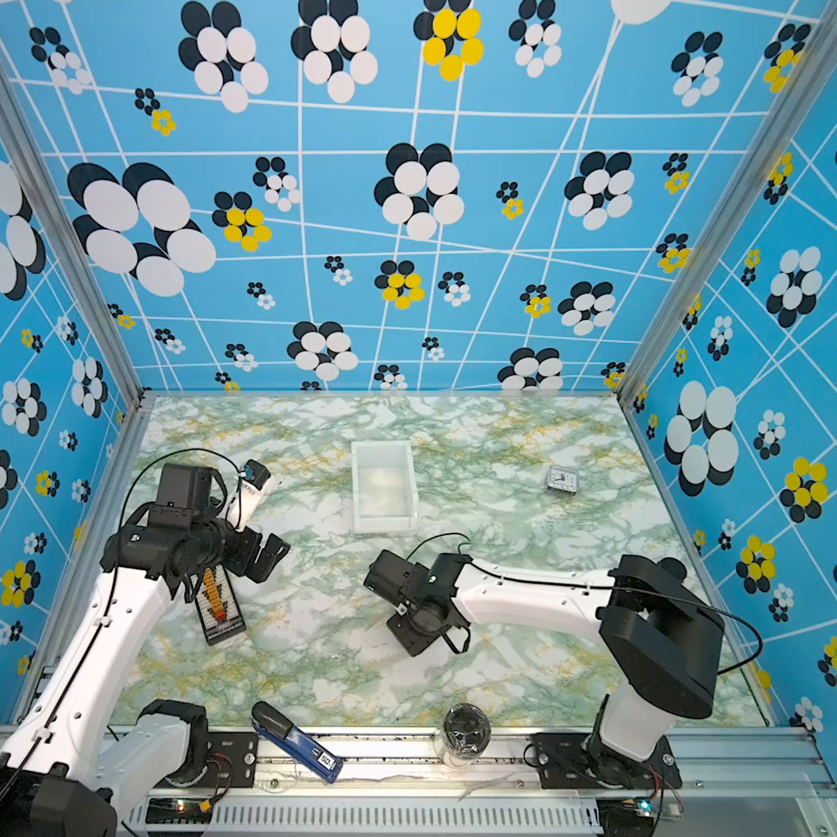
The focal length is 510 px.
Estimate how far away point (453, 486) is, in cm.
106.3
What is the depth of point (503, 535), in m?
0.994
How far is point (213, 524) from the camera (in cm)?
66.5
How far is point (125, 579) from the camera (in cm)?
50.6
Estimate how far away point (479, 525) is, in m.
1.003
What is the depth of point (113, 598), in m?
0.490
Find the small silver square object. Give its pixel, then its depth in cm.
(562, 479), 104.2 cm
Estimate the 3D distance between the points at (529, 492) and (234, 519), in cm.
63.1
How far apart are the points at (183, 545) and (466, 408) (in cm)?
81.6
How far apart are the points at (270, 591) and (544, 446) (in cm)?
66.0
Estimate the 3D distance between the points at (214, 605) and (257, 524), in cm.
17.5
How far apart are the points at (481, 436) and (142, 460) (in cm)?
74.4
